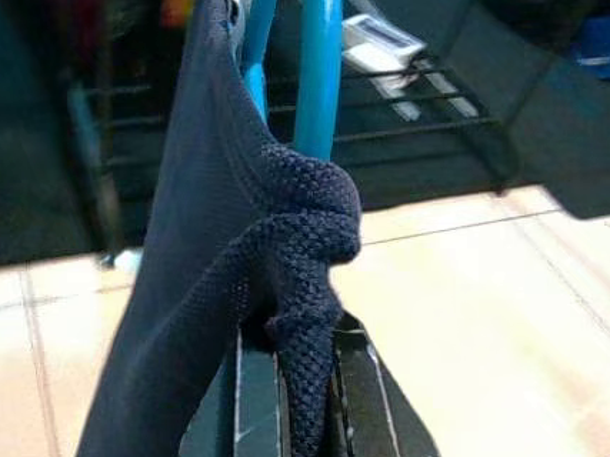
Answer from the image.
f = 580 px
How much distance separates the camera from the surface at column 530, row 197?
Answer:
The distance from the camera to the surface at column 530, row 197 comes out to 1433 millimeters.
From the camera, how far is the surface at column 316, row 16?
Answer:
The distance between the lens and the surface at column 316, row 16 is 89 millimeters.
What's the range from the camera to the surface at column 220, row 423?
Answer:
The photo places the surface at column 220, row 423 at a depth of 71 millimeters.
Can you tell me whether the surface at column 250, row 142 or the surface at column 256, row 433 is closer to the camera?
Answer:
Between the surface at column 250, row 142 and the surface at column 256, row 433, the one that comes first in depth is the surface at column 256, row 433.
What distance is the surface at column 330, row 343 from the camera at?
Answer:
Seen from the camera, the surface at column 330, row 343 lies at a depth of 78 millimeters.
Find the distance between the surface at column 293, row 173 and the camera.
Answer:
Looking through the camera, the surface at column 293, row 173 is about 84 millimeters away.
